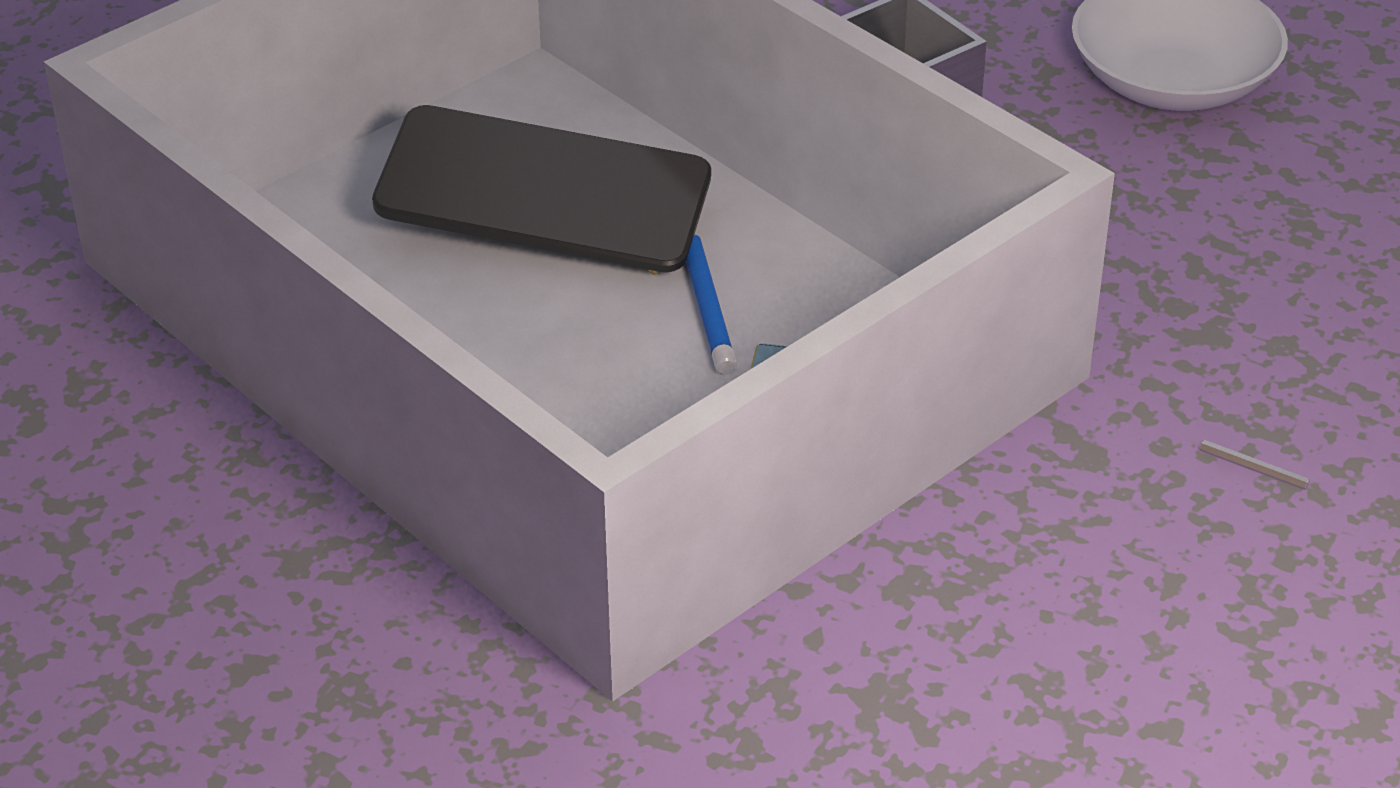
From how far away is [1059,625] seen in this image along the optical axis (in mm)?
1119

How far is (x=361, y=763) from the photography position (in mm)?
1063

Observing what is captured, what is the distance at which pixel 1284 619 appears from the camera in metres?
1.121

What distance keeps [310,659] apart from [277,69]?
0.349 meters

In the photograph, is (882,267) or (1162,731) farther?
(882,267)

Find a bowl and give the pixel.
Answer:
(1180, 49)

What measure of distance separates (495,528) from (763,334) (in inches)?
8.59

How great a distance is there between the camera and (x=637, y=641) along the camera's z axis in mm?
1078

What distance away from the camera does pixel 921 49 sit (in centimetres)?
142.1

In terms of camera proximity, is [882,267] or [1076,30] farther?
[1076,30]

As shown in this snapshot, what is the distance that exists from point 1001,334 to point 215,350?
369 mm

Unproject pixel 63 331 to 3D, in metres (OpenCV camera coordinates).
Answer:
(-0.308, -0.030, 1.268)

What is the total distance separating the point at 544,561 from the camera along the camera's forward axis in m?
1.075

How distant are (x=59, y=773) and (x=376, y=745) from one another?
12.8cm

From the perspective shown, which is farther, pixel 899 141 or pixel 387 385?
pixel 899 141

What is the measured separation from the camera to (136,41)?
4.079 ft

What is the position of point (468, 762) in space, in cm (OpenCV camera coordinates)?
(-9.4, 15.0, 106.3)

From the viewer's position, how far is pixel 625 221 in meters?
1.294
